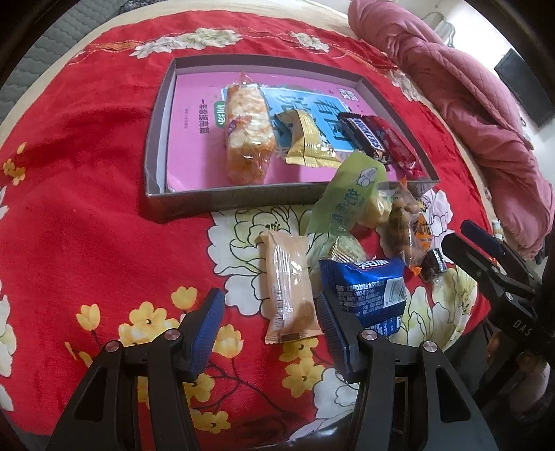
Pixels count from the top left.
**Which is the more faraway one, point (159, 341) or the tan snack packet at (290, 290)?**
the tan snack packet at (290, 290)

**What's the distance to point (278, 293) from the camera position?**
0.130 metres

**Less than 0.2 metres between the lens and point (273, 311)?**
yes

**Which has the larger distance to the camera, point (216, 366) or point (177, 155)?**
point (177, 155)

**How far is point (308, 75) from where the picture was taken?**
0.257 metres

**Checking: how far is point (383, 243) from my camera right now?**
0.182 metres

